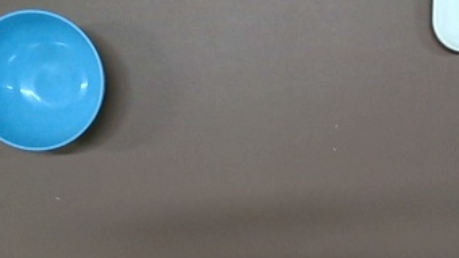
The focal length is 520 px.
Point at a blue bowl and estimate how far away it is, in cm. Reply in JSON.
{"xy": [33, 79], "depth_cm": 53.7}
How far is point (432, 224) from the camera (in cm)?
56.2
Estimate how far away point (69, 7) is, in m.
0.541
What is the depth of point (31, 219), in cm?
56.1
